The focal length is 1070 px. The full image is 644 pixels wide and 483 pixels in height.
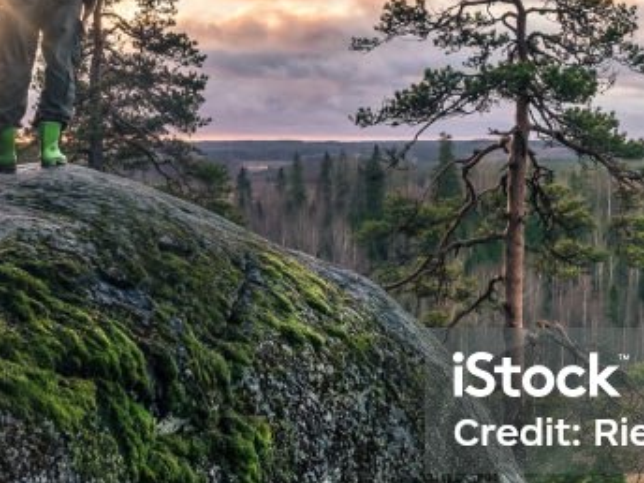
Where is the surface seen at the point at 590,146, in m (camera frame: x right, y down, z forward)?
(4.79, -1.71, 19.62)

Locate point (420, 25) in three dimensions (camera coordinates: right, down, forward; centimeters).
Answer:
(183, -409, 2027)

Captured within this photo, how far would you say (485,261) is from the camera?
76673mm

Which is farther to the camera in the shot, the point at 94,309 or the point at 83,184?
the point at 83,184

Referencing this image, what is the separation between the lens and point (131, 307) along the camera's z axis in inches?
244

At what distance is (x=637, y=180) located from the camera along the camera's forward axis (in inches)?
794

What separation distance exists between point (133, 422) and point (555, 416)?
714 inches

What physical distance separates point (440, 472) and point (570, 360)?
20.0 m

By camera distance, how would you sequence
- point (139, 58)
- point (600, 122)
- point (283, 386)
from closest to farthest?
point (283, 386) < point (600, 122) < point (139, 58)

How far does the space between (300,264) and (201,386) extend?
2281 mm

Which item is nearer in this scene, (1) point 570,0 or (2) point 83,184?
(2) point 83,184

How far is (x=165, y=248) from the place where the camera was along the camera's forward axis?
704cm

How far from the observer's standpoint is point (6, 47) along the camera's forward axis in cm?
898

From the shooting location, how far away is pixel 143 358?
5814mm

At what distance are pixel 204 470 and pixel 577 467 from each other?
2865 centimetres

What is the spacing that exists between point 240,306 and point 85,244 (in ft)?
3.48

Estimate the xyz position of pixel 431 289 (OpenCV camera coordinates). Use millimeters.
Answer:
(2121, 928, 21355)

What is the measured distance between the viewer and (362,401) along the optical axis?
6.85 metres

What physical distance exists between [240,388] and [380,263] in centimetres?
1774

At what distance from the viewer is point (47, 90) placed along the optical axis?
30.2 feet

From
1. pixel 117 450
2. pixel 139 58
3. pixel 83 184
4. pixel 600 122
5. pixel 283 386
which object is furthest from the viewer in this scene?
pixel 139 58

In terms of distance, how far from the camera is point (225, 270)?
7.16m

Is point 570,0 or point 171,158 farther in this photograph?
point 171,158
